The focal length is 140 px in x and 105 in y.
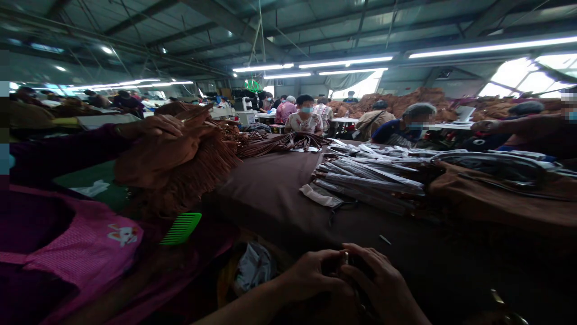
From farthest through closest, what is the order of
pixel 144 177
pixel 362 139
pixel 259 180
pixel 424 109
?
pixel 362 139 → pixel 424 109 → pixel 259 180 → pixel 144 177

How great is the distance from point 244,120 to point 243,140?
2.283m

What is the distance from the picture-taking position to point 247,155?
0.875 meters

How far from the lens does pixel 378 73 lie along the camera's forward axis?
7219 mm

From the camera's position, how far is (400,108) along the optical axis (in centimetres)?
274.0

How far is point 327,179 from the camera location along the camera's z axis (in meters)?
0.576

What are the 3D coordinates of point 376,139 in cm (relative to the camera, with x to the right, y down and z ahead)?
(86.9, -28.5, 139.9)

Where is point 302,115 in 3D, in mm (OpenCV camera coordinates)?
(154, -712, 1647)

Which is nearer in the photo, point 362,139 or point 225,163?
point 225,163

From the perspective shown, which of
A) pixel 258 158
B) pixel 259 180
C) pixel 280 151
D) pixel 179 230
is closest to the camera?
pixel 179 230

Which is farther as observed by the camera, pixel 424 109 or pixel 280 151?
pixel 424 109

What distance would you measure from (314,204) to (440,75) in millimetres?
9971

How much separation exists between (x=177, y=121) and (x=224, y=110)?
6309 mm

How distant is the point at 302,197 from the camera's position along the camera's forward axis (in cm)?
51.1

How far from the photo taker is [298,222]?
0.405 metres

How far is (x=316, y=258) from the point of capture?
273 millimetres

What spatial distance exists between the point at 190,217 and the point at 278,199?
275 mm

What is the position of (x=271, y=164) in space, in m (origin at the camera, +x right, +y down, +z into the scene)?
(-0.097, 0.021, 0.762)

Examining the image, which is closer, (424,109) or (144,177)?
(144,177)

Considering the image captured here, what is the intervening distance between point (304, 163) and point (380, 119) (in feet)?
6.459

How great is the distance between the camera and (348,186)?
0.530 m

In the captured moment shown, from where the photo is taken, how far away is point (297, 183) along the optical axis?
590 millimetres

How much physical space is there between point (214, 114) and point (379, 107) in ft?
19.182
